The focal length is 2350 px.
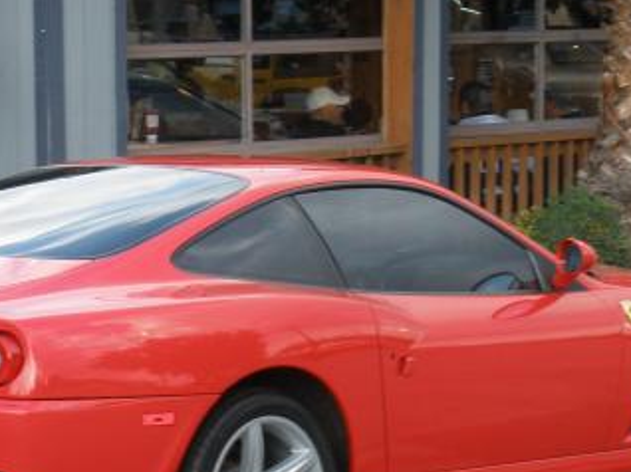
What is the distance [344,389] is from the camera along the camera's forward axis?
740cm

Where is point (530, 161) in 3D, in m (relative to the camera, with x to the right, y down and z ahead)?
(1.53, -0.53, 16.79)

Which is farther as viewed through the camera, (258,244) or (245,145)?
(245,145)

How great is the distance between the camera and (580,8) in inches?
683

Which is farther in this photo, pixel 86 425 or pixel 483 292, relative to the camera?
pixel 483 292

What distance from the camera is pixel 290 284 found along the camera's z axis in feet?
24.5

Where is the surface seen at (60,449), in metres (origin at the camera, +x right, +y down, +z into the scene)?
(-0.73, 0.61, 6.68)

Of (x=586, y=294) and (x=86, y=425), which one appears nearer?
(x=86, y=425)

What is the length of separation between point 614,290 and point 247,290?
180 cm

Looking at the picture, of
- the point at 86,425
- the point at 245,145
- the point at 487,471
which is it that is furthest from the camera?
the point at 245,145

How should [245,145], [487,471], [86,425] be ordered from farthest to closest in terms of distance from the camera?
[245,145] > [487,471] > [86,425]

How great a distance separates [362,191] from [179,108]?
6756 mm

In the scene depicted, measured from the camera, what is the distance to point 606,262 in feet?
49.3

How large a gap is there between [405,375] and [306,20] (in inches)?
316

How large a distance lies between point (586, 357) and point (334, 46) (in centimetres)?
758

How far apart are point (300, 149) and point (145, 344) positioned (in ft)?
27.8

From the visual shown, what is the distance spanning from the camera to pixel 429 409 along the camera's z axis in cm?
770

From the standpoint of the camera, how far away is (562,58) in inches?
680

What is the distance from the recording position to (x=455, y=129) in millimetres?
16392

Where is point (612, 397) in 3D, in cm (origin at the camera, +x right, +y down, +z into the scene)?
(105, 57, 835)

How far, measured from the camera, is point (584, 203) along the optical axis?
15.2 m

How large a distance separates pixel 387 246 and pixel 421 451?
711mm

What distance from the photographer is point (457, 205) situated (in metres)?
8.31
